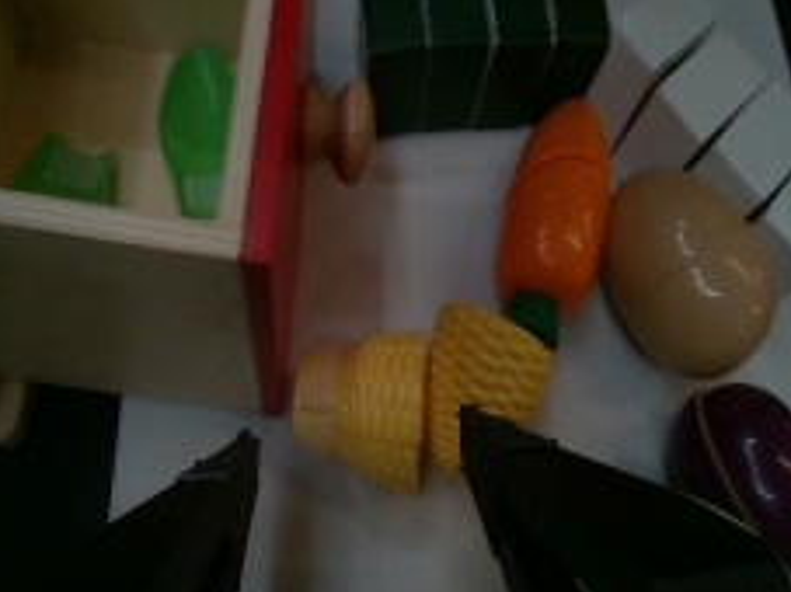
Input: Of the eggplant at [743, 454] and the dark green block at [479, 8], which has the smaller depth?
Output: Should be the eggplant.
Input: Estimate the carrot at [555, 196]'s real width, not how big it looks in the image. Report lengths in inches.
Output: It's about 1.2 inches across.
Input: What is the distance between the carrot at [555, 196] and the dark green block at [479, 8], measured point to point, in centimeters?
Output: It comes to 5.6 centimeters.
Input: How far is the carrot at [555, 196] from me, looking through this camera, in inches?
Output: Roughly 6.8 inches from the viewpoint.
